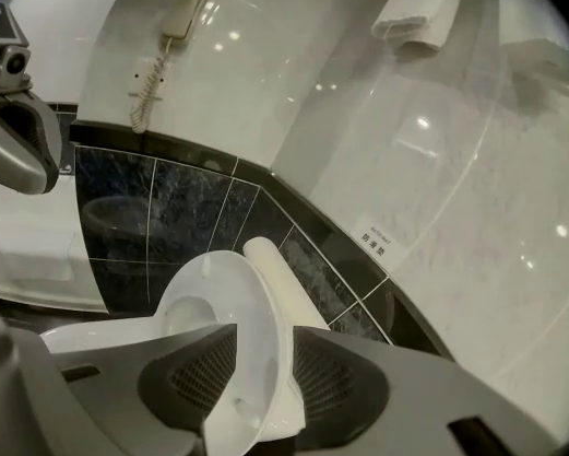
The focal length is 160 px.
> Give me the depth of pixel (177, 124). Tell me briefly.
Approximately 33.2 centimetres.
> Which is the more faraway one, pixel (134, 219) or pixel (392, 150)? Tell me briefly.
The farther one is pixel (134, 219).
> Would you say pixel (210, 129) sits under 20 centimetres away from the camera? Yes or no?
no
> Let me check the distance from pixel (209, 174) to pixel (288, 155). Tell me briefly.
Just about 24.3 centimetres.
